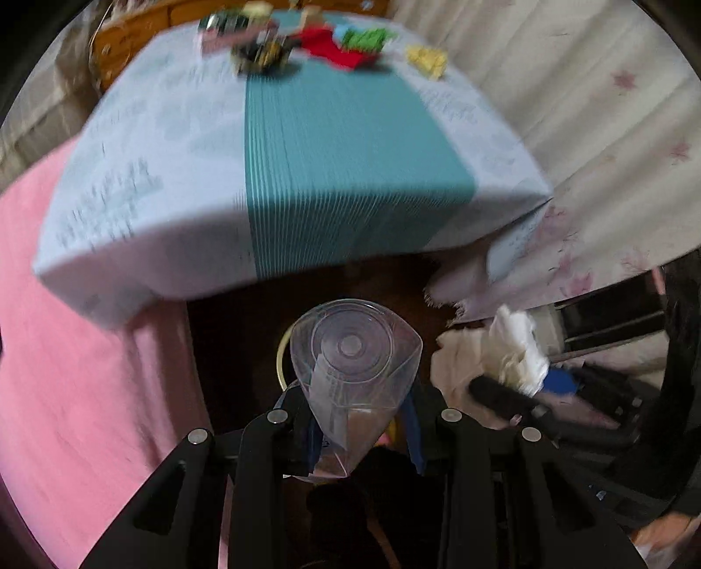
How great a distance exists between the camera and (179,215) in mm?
189

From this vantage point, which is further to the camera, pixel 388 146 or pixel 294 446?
pixel 388 146

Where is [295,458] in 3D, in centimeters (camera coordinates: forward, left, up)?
(6.5, 1.7, -4.7)

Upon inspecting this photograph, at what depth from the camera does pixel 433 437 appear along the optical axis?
71mm

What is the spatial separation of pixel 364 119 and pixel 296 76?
0.14m

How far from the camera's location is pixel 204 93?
0.791ft

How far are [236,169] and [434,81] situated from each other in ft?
1.39

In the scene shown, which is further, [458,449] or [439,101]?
[439,101]

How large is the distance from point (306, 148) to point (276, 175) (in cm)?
4.9

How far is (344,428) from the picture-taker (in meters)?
0.08

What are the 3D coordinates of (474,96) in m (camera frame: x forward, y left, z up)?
(0.406, -0.253, 0.416)

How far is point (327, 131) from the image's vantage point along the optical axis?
25.7cm

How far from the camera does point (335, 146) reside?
0.825ft

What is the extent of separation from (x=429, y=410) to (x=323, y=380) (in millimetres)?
38

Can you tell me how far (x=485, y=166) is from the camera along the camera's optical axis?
1.033 ft

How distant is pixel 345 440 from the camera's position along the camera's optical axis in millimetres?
82

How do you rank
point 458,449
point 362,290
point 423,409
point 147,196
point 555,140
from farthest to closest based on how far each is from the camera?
point 362,290, point 555,140, point 147,196, point 423,409, point 458,449
